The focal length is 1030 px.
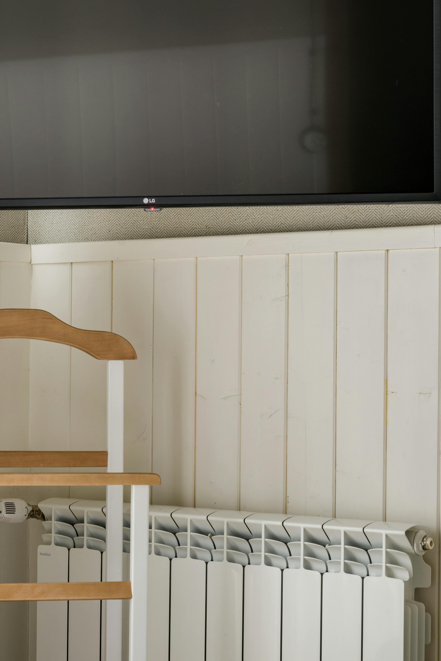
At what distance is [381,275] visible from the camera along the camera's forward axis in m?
2.22

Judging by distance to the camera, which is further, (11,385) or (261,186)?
(11,385)

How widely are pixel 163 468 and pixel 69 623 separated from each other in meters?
0.43

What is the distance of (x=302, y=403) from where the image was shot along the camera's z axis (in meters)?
2.30

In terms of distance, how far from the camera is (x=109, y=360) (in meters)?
2.19

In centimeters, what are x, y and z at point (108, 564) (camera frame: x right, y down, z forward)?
(-24, 49, 215)

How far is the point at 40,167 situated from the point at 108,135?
153mm

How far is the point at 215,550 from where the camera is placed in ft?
7.37

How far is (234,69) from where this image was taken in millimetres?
1991

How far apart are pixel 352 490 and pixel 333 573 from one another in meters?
0.20

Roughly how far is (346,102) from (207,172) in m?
0.29

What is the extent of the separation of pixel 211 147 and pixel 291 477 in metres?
0.76

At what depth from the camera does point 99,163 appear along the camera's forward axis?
2041 millimetres

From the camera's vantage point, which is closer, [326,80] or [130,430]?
[326,80]

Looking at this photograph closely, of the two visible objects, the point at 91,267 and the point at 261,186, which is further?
the point at 91,267

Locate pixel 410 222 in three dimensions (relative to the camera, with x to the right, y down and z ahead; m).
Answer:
(0.41, -0.23, 2.25)

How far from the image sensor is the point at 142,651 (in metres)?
2.06

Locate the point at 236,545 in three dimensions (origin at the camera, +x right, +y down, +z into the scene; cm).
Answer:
(3, 46, 223)

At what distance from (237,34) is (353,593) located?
3.68 ft

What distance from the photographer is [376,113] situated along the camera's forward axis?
195 cm

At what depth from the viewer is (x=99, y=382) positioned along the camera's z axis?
8.28 feet
